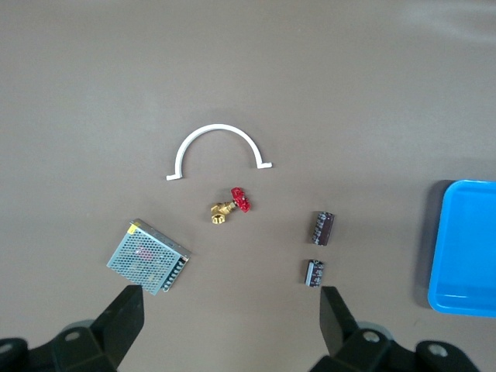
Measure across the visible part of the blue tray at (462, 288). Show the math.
Real size ≈ 26.5 cm
Edges: (461, 180), (461, 314)
Apparent size = 314 - 180 = 134 px
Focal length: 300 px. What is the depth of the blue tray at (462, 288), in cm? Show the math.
Depth = focal length * real size / apparent size = 300 * 26.5 / 134 = 59.3 cm
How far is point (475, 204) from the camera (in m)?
0.589
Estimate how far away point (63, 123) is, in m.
0.578
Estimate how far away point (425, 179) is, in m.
0.587
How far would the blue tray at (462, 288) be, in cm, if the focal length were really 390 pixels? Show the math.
Depth = focal length * real size / apparent size = 390 * 26.5 / 134 = 77.1 cm
